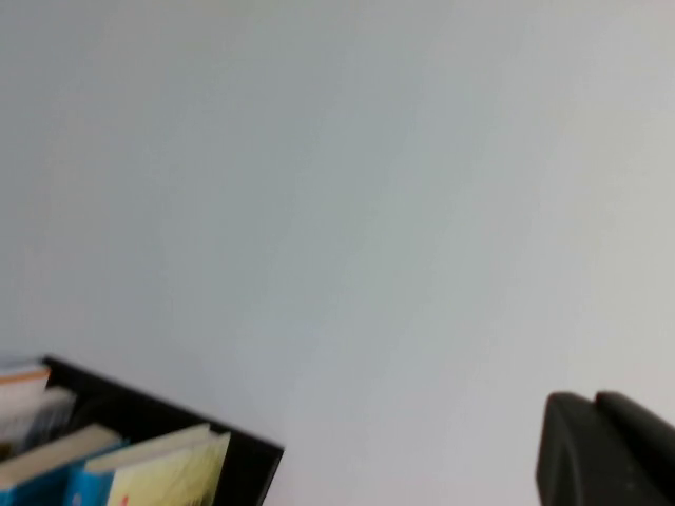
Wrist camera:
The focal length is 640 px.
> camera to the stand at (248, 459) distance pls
Somewhere near 59.9 cm.
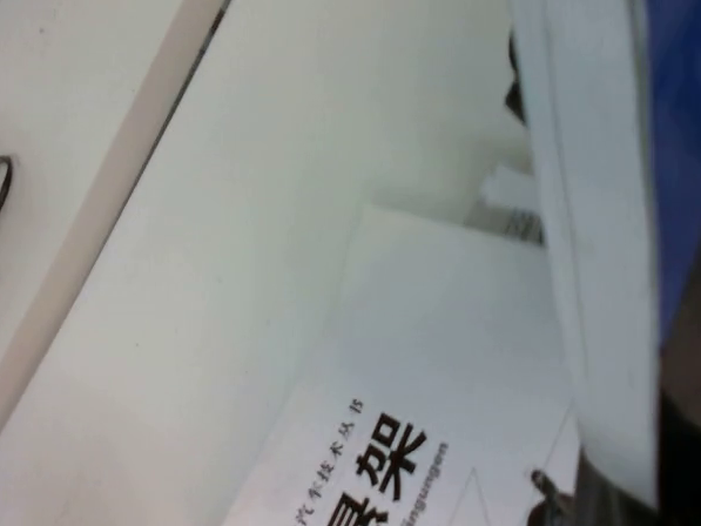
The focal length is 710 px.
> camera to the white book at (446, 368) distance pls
Somewhere near 22.5 cm.
